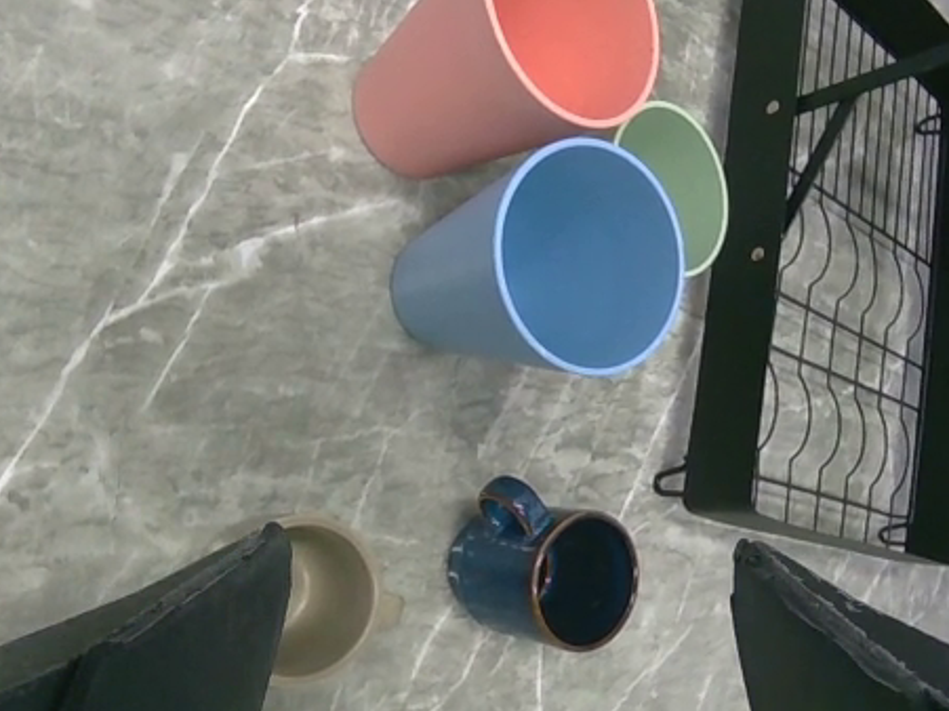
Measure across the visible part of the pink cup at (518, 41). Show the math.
Physical span ≈ 13.7 cm
Endpoints: (357, 85), (654, 5)
Apparent span = √((654 - 357)² + (85 - 5)²) = 308 px
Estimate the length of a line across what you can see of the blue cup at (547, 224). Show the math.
Physical span ≈ 8.2 cm
Endpoints: (522, 362), (563, 141)
Apparent span = √((563 - 522)² + (362 - 141)²) = 225 px
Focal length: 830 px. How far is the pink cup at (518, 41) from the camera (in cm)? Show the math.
Distance from the camera = focal length × physical span / apparent span = 830 × 13.7 / 308 = 36.9 cm
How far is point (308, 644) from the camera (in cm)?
34.4
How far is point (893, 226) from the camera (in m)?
0.698
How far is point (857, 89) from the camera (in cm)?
45.7
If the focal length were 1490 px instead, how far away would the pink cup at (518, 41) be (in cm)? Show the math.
Distance from the camera = focal length × physical span / apparent span = 1490 × 13.7 / 308 = 66.3 cm
